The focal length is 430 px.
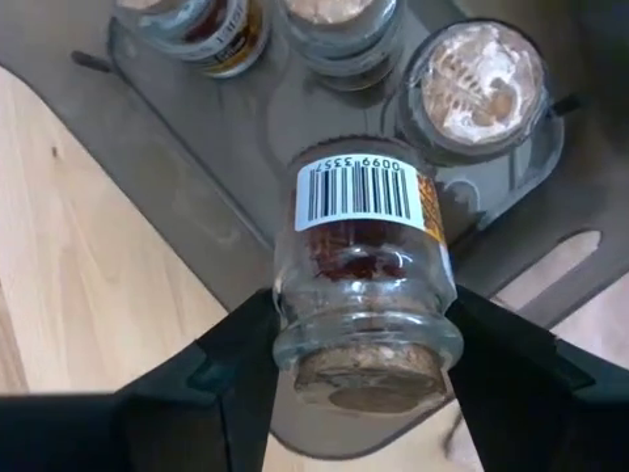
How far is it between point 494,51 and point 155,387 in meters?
0.106

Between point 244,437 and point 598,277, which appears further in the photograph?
point 598,277

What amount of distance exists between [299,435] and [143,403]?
0.187 metres

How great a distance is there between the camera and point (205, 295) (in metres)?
0.206

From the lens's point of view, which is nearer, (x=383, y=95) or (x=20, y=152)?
(x=383, y=95)

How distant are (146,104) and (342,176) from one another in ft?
0.445

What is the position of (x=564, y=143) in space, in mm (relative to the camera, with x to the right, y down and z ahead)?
(98, -36, 164)

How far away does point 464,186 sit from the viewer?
0.565ft

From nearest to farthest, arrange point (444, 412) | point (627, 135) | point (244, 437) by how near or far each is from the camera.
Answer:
point (244, 437)
point (627, 135)
point (444, 412)

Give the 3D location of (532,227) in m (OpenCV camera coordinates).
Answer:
(0.088, -0.003, 0.170)

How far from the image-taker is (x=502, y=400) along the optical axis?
74 millimetres

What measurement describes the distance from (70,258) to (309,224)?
0.174 meters

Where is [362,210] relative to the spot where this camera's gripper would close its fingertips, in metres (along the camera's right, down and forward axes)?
(-0.001, -0.024, -0.019)

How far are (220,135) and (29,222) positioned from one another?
4.48 inches

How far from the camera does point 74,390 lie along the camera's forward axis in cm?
22.2

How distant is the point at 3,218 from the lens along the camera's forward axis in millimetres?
218

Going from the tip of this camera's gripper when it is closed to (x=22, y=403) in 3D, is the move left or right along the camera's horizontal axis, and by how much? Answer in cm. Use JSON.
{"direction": "left", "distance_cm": 3.6}

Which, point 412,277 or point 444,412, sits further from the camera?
point 444,412

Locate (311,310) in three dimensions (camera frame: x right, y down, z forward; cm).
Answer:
(-0.1, 1.5, 8.4)

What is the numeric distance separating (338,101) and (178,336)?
135mm

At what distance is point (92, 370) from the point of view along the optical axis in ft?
0.729

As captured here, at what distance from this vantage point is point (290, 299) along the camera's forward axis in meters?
0.089

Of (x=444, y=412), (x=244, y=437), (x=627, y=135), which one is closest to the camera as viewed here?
(x=244, y=437)

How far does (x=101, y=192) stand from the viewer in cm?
20.6

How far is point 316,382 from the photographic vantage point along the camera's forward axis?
81mm

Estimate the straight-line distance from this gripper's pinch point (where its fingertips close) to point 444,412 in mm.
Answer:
113

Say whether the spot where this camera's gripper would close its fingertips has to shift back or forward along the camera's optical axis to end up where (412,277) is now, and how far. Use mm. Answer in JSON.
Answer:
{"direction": "back", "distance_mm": 24}
